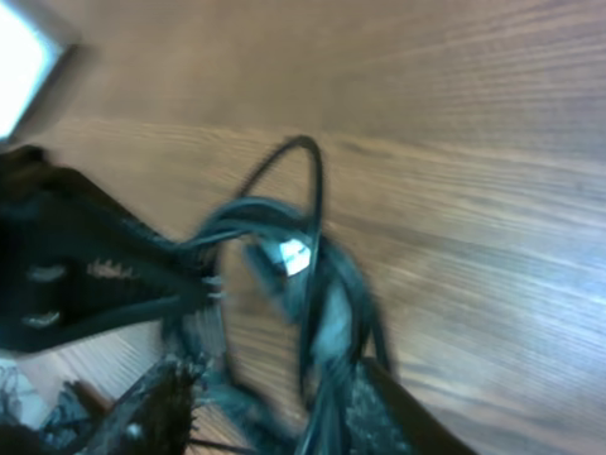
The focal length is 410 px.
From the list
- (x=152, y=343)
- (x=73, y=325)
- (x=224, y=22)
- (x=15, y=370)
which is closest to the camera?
(x=73, y=325)

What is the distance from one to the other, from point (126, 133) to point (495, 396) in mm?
592

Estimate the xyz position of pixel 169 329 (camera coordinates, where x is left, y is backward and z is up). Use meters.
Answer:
(0.061, -0.183, -0.046)

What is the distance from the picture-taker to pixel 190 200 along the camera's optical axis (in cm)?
49.1

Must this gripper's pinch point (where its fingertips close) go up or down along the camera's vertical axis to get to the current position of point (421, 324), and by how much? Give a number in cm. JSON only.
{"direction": "down", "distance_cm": 3.6}

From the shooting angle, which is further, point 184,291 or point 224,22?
point 224,22

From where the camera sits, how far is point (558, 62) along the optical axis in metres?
0.299

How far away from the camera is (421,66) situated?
1.183 feet

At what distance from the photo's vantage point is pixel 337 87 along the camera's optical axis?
0.406 meters

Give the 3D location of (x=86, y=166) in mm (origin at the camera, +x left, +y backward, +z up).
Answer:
(369, -674, 104)

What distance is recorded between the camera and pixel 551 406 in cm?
25.0

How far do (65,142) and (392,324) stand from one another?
72.3cm

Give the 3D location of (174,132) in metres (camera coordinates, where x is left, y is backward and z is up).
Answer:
(0.175, -0.547, 0.130)

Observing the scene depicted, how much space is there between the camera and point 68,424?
46.7 centimetres

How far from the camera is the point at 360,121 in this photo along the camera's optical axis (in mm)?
379

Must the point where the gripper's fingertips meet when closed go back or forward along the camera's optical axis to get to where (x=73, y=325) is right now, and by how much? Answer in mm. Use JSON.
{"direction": "forward", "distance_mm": 62}

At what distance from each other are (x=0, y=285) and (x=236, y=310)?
276 millimetres

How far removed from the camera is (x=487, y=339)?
0.910 ft

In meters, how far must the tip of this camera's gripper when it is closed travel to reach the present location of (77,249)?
0.096

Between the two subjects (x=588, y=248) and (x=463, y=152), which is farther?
(x=463, y=152)

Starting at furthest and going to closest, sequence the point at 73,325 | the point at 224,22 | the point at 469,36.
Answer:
1. the point at 224,22
2. the point at 469,36
3. the point at 73,325

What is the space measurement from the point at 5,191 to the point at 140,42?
2.128ft

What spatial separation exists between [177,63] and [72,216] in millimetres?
519

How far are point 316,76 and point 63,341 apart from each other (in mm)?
354

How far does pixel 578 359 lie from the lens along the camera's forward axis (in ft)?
0.816

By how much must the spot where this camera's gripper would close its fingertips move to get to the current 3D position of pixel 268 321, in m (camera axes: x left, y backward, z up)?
(0.027, -0.283, -0.052)
